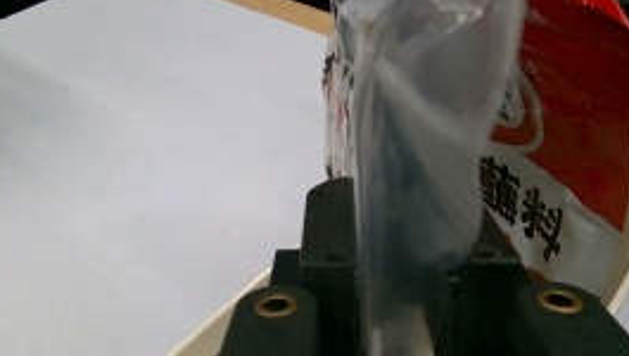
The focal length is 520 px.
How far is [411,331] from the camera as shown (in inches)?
3.15

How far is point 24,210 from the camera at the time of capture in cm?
38.5

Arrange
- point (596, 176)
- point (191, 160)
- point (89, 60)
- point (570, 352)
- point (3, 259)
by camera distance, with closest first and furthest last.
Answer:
point (570, 352)
point (596, 176)
point (3, 259)
point (191, 160)
point (89, 60)

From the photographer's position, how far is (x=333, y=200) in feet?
0.33

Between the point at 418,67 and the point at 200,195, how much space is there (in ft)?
1.09

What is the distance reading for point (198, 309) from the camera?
0.31 metres

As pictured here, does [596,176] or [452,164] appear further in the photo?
[596,176]

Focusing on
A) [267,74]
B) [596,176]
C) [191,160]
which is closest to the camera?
[596,176]

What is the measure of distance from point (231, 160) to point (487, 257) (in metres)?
0.35

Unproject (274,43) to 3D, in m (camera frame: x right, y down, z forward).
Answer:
(-0.041, -0.141, 0.547)

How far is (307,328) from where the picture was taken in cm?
6.6

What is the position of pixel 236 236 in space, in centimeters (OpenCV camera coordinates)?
(-5.2, 3.9, 35.2)

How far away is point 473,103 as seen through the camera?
6.9 centimetres

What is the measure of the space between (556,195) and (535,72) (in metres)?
0.04

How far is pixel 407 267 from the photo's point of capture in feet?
0.25

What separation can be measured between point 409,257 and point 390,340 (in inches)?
0.56

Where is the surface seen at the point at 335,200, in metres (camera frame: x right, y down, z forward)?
(0.004, 0.004, 0.102)

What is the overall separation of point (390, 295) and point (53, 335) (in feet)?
0.95

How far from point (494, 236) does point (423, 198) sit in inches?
0.70

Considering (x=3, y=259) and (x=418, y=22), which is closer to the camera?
(x=418, y=22)

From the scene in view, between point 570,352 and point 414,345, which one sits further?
point 414,345

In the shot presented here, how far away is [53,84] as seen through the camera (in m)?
0.51

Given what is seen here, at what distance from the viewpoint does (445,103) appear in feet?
0.22
